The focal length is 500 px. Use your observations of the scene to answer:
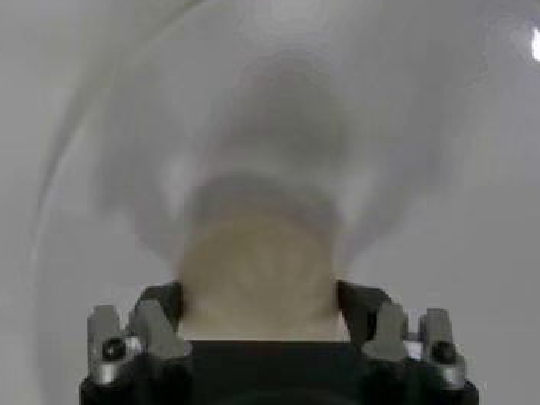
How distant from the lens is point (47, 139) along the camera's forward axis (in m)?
0.23

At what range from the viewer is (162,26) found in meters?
0.23

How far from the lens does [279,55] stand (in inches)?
8.88

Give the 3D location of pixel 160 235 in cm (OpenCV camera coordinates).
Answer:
(-5.2, 1.5, 23.3)

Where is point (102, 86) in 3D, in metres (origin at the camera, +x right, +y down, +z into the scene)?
(-0.080, -0.056, 0.231)

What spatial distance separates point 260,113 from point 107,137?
0.233 ft

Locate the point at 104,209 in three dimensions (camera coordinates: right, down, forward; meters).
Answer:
(-0.075, 0.003, 0.222)

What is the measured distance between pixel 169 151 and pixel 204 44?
0.05m

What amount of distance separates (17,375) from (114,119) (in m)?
0.14

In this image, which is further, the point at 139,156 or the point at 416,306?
the point at 416,306

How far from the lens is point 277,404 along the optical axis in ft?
0.45

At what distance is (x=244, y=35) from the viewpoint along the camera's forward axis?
218 mm

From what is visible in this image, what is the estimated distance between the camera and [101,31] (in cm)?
22.9

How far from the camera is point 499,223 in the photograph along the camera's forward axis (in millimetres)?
258

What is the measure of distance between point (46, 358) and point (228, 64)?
0.512ft

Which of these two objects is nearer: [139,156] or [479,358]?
[139,156]

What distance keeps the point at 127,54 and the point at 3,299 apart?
0.436ft

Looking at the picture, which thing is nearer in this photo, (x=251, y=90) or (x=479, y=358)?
(x=251, y=90)

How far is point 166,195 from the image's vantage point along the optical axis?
0.23 metres

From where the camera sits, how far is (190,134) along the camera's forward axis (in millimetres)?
227

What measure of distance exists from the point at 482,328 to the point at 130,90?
21.0cm
